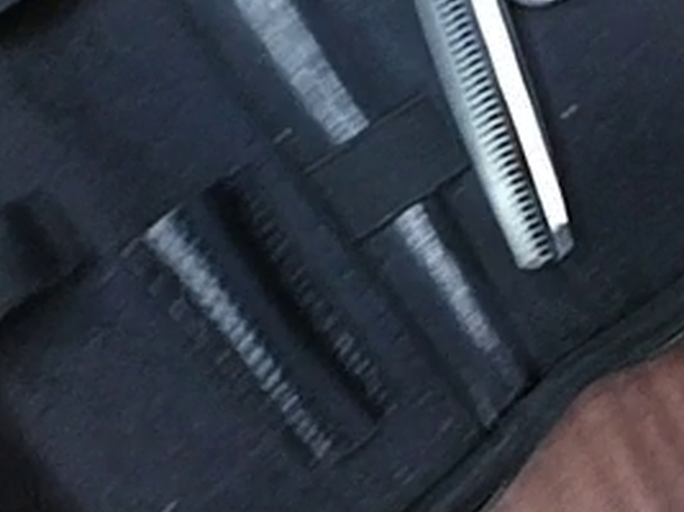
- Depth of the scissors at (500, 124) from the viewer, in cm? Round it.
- 17 cm
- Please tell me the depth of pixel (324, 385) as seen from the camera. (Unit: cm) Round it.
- 17 cm
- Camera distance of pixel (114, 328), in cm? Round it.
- 16 cm
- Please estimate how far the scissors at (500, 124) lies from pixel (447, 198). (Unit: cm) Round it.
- 2 cm
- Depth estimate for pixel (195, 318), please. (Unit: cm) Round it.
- 16 cm
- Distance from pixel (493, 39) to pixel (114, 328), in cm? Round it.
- 9 cm
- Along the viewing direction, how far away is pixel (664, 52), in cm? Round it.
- 16 cm
